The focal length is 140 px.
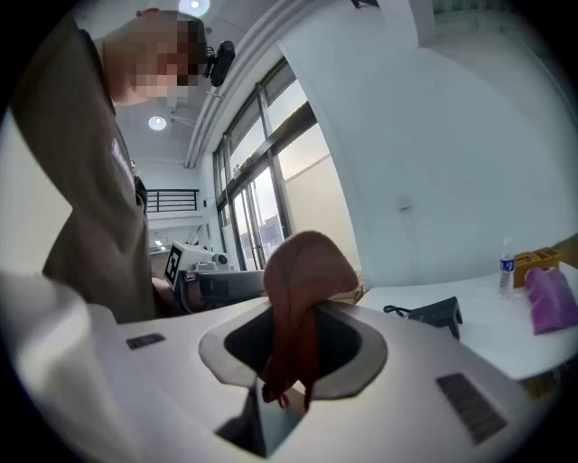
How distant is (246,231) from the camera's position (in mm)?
2522

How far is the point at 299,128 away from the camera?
4.844ft

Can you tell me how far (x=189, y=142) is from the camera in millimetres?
3688

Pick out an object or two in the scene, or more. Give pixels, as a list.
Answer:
- cloth (302, 270)
- phone (438, 311)

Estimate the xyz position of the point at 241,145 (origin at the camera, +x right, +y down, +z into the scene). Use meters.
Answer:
(-1.083, -1.860, 2.608)

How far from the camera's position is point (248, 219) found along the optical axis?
236.9 centimetres

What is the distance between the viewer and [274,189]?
182.2 centimetres

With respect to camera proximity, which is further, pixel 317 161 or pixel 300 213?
pixel 300 213

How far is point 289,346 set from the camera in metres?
0.08

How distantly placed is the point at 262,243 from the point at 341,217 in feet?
4.47

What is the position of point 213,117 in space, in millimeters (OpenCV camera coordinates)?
(-2119, -3091, 2788)

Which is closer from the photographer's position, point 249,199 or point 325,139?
point 325,139

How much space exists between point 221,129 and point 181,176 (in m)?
2.18

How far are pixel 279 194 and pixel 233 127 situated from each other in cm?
303.0

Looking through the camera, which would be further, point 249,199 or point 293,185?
point 249,199

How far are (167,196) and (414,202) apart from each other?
5.57 m

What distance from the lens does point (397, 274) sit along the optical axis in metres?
0.70

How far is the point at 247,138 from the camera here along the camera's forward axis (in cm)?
240.8
